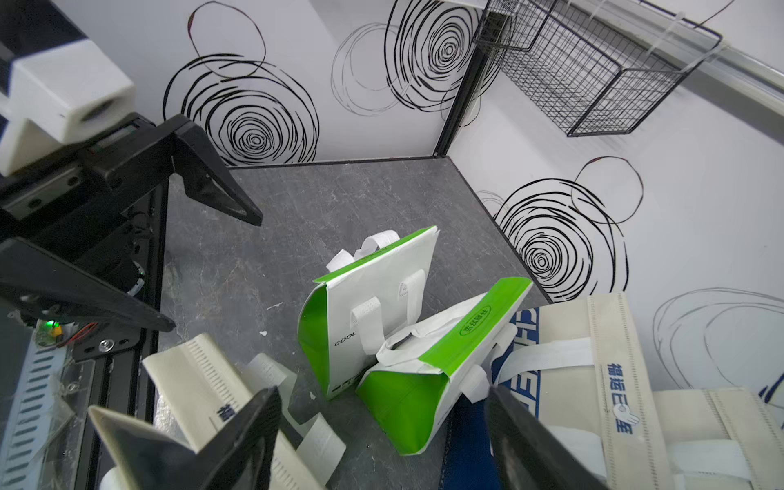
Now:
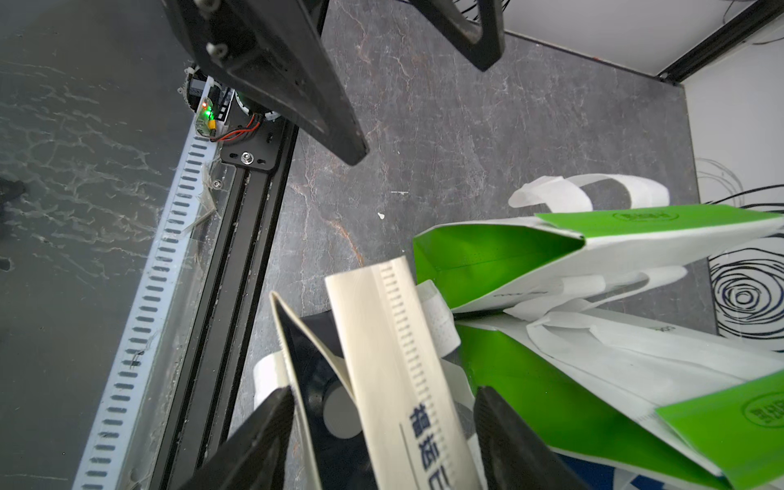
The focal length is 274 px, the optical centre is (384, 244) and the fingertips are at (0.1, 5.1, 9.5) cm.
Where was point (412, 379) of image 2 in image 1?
[218, 394]
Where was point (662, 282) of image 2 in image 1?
[415, 284]
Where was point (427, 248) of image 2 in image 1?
[309, 340]
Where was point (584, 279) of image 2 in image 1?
[365, 304]
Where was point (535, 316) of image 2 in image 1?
[378, 346]
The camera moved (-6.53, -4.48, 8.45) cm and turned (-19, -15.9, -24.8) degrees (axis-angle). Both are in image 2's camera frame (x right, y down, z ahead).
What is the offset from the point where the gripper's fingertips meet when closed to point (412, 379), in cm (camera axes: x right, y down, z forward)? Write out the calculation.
Same point in image 1: (218, 394)
Lens distortion: small
Corrected for the turn = (218, 394) rotated by (19, 15.9, 24.8) degrees = (296, 231)
Shift in y = 231 - 379 = -148 px
Pixels from centre = 231 - 244 = -13 px
Depth = (focal length * move down - pixels from centre * move ahead) / shift = (274 * (-4.48) - (-13) * 8.45) / (-148) = (-1227.52 - (-109.85)) / (-148) = -1117.67 / (-148) = 7.6 cm
Right of the camera ≈ 0.8 cm
Down from the camera ≈ 3.5 cm
From the fingertips = (right, down, depth) - fingertips = (0.8, 3.5, 7.6) - (0.1, 5.1, 9.5) = (0.7, -1.6, -1.9) cm
Between the fingers? no
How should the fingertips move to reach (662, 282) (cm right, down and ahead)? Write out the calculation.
Same point in image 1: (415, 284)
Lens distortion: small
Corrected for the turn = (415, 284) rotated by (19, 15.9, 24.8) degrees = (493, 222)
Shift in x = 493 - 662 = -169 px
Pixels from centre = 493 - 384 = 109 px
Depth = (focal length * move right - pixels from centre * move ahead) / shift = (274 * (-6.53) - 109 * 8.45) / (-169) = (-1789.22 - 921.05) / (-169) = -2710.27 / (-169) = 16.0 cm
Right of the camera = (x - centre x) * depth / focal length = (662 - 384) * 16.0 / 274 = 16.2 cm
Down from the camera = (y - centre y) * depth / focal length = (282 - 244) * 16.0 / 274 = 2.2 cm
From the fingertips = (right, down, depth) - fingertips = (16.2, 2.2, 16.0) - (0.1, 5.1, 9.5) = (16.1, -2.9, 6.5) cm
Between the fingers? no
